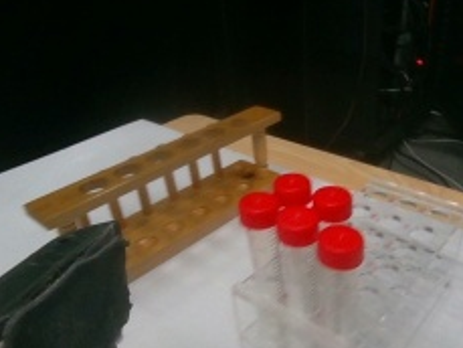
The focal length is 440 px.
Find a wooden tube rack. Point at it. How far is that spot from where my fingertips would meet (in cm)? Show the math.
Where the fingertips would meet: at (329, 239), depth ≈ 11.2 cm
Wooden tube rack: at (174, 219), depth ≈ 41.2 cm
Ahead = object depth - fingertip depth = 41.2 - 11.2 = 30.0 cm
Right of the fingertips ≈ -12.1 cm
Down from the fingertips ≈ -0.1 cm
Distance = √(ahead² + right² + down²) = √(30.0² + (-12.1)² + (-0.1)²) = 32.3 cm
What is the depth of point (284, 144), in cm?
62.4
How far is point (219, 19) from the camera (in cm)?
159.7
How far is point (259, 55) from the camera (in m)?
1.693
